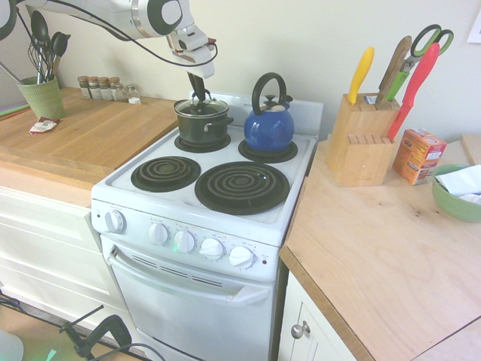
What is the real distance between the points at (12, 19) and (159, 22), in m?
0.338
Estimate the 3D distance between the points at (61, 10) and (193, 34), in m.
0.320
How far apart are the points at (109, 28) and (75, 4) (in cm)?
21.1
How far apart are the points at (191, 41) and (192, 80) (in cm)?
14.9
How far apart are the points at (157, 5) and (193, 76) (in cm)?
23.4
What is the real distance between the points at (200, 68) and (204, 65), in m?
0.011
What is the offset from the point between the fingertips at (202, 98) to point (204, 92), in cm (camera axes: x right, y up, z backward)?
0.9, 1.3, 1.9
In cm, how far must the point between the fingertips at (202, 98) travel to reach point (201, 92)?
3.0
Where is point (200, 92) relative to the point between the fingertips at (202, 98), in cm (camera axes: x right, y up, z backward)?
-0.3, 1.2, 3.1
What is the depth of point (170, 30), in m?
0.692
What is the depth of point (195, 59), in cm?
75.5
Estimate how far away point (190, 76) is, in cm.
87.7
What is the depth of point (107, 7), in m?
0.669
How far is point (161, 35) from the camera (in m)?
0.691
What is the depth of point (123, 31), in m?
0.701
